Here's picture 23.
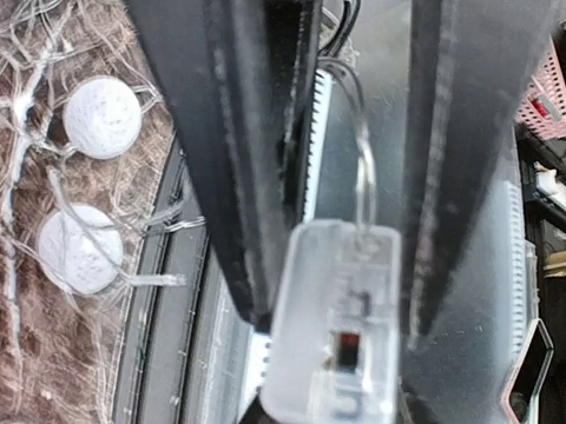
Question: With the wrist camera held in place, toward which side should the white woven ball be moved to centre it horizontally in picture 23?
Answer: right

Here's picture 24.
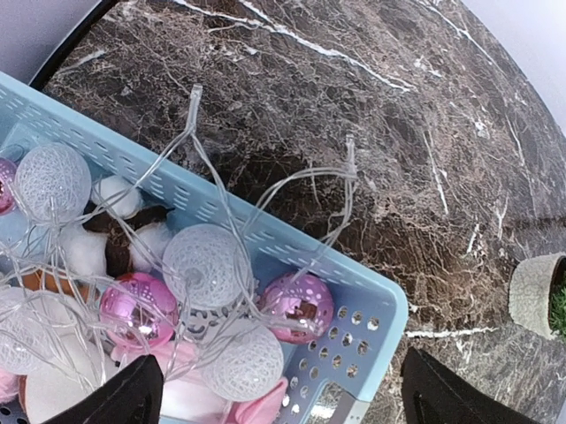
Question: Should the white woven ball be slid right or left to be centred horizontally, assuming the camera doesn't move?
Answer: right

